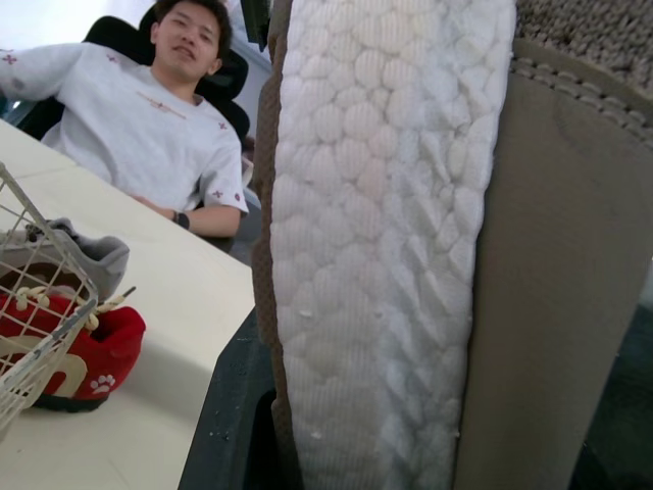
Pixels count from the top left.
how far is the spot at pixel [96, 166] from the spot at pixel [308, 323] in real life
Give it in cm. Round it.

I'd say 98 cm.

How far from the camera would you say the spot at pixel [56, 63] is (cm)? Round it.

The camera is 89 cm from the spot at pixel [56, 63].

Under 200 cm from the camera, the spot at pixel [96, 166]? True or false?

True

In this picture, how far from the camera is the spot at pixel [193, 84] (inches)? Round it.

I'd estimate 39 in.

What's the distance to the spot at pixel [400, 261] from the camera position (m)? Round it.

The depth is 0.05 m.

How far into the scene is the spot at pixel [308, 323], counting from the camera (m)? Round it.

It's 0.06 m away.

